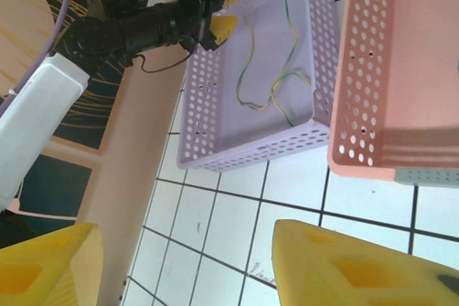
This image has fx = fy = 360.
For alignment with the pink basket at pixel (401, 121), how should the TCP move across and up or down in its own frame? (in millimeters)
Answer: right: 234 millimeters, down: 112 millimeters
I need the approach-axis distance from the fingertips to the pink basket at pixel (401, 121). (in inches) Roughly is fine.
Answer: 11 inches
